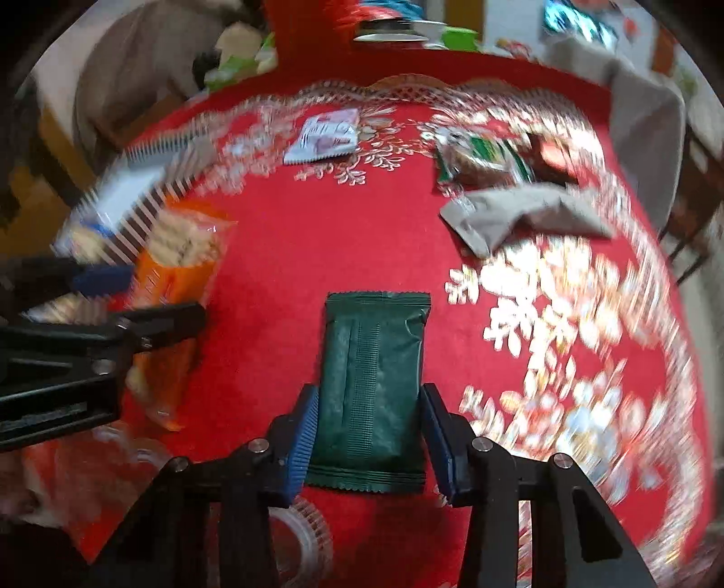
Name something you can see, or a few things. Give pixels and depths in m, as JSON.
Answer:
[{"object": "dark green packet", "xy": [373, 385], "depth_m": 0.121}, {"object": "tray", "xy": [150, 199], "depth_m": 0.176}]

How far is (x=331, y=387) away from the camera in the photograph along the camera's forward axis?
123mm

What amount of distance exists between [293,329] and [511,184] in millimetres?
181

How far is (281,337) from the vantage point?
0.148 metres

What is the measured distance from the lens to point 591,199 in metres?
0.177

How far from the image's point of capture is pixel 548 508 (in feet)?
0.169

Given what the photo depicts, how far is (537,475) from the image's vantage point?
6.3 centimetres

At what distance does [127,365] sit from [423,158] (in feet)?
0.796

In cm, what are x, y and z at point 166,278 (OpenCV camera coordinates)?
(-9.1, -1.9, 10.4)

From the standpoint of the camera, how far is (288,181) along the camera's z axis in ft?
0.668

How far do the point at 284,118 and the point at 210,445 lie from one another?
341 mm

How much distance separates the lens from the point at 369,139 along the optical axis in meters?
0.220

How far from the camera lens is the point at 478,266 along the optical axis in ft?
0.510

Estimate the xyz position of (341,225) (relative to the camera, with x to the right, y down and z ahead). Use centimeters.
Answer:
(-1.5, -6.3, 17.7)

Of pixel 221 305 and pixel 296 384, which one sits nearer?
pixel 296 384

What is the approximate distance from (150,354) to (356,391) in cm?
10.4

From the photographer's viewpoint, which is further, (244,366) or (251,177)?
(251,177)

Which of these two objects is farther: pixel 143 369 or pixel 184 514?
pixel 143 369
